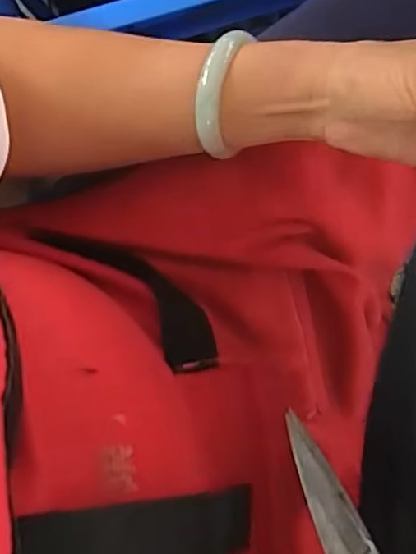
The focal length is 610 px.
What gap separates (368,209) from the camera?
36.4 cm

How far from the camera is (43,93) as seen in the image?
32.0 centimetres

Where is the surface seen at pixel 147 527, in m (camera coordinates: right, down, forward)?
(-0.018, 0.086, 0.258)

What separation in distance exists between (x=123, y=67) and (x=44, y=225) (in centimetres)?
11.0

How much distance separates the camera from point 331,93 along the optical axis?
11.17 inches

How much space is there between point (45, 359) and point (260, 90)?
15.4cm

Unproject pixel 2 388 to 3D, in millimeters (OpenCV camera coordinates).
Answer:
(-59, 30, 213)

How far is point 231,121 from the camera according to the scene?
0.320m

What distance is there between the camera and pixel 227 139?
331 mm

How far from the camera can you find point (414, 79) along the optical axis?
0.250 metres

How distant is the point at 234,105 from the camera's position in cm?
31.3

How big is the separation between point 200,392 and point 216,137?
128mm

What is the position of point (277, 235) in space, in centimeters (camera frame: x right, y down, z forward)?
(4.1, -2.5, 35.6)

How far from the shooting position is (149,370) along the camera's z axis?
1.006 ft

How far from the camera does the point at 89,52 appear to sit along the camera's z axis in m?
0.323
